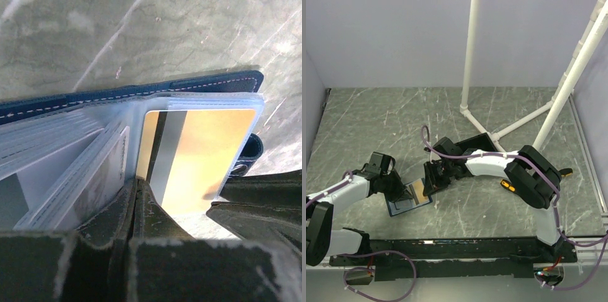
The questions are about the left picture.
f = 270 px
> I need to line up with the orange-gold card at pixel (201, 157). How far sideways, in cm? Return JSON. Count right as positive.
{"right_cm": 3.3}
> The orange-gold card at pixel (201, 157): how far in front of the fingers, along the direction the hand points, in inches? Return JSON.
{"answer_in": 0.2}
